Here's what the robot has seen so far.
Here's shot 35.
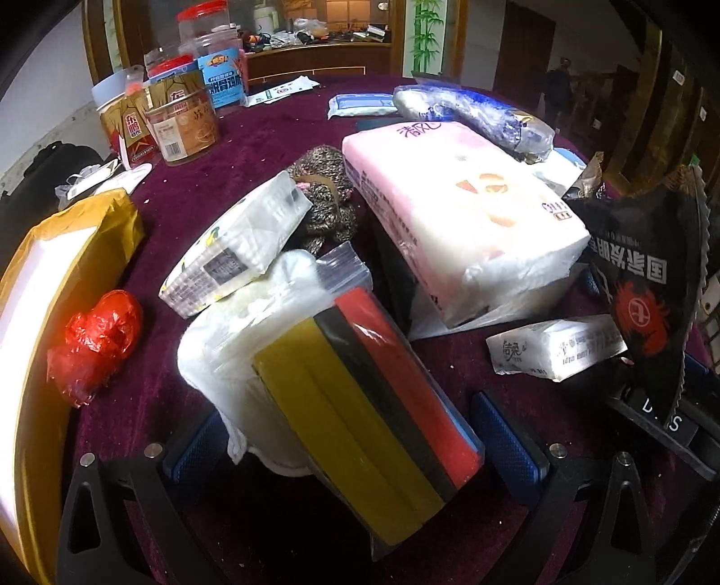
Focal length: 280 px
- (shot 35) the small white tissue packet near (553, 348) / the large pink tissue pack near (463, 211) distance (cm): 5.9
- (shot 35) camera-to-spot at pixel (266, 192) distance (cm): 9.7
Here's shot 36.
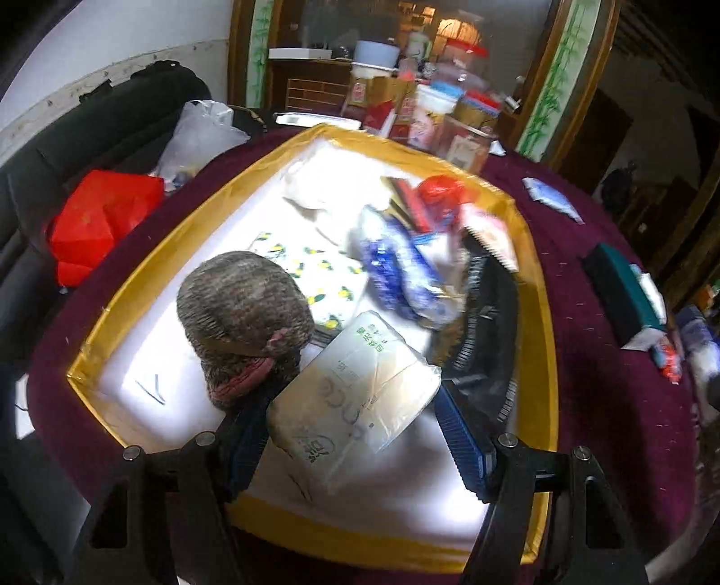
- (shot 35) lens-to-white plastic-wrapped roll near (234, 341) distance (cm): 9.3
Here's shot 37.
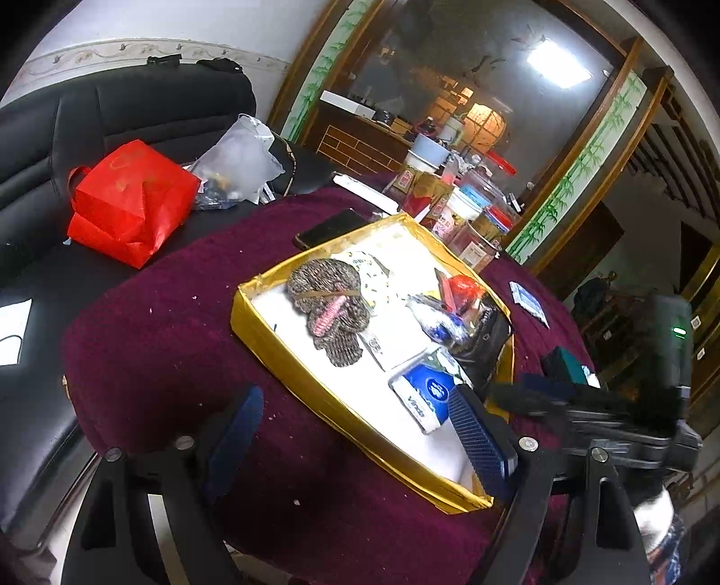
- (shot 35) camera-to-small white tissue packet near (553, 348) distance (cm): 7.8
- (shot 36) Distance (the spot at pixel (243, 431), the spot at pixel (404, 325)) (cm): 11.1
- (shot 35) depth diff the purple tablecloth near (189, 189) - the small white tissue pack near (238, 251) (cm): 12.1
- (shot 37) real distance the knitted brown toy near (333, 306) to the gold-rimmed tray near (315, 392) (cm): 6.7
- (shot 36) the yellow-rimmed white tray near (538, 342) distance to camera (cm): 14.8
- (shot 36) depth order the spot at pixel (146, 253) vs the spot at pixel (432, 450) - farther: spot at pixel (146, 253)
